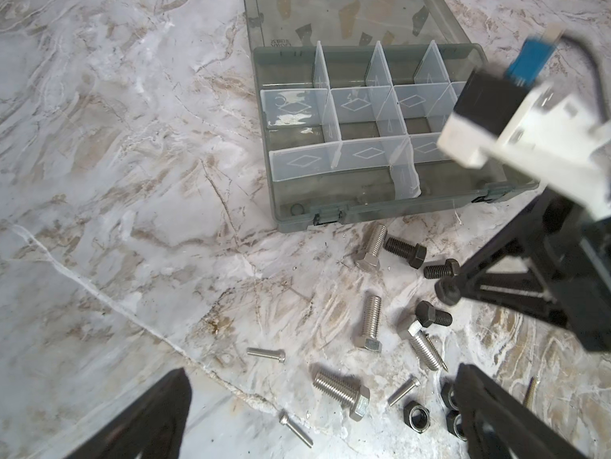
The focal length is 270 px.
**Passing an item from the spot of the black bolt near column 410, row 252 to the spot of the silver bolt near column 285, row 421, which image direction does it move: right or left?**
left

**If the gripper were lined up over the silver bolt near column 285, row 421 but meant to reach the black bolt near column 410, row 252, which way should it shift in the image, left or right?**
right

